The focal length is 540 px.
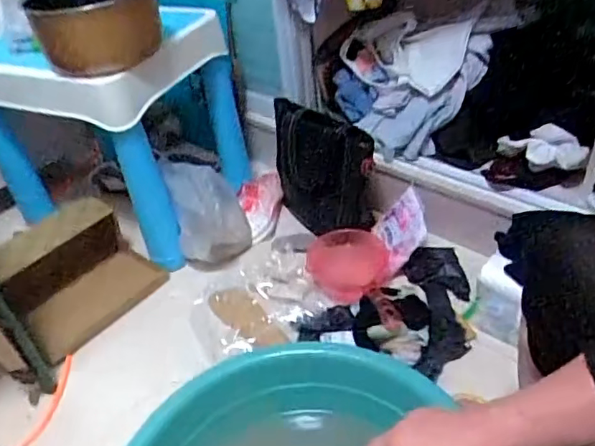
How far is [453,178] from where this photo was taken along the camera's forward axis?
1.09 m

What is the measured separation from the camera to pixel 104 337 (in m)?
1.00

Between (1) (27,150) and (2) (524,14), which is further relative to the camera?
(1) (27,150)

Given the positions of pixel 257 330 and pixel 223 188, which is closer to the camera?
pixel 257 330

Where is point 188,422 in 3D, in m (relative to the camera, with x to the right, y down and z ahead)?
(-0.143, 0.262, 0.711)

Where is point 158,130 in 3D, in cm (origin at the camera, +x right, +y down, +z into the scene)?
(-36.9, -24.6, 143.8)

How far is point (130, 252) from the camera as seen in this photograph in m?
1.14

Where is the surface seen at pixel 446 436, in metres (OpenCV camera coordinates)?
(0.122, 0.176, 0.447)

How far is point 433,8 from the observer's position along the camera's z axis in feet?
4.23

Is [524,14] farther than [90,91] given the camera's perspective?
Yes

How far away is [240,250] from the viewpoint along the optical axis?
115.8cm

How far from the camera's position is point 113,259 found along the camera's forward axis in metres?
1.13

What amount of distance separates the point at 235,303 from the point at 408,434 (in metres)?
0.59

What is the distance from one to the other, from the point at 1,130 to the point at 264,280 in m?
0.67

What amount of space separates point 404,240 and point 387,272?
0.222ft

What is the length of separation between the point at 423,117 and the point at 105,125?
616mm

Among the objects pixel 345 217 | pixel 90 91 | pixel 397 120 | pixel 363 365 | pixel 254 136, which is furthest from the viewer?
pixel 254 136

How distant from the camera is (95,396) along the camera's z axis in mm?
914

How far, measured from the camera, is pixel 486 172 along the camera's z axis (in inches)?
41.61

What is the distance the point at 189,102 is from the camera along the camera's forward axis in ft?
4.48

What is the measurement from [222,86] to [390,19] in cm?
42.9

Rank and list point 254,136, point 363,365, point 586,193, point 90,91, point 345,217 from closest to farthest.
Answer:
point 363,365 < point 90,91 < point 586,193 < point 345,217 < point 254,136

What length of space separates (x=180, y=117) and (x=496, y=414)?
3.782 ft
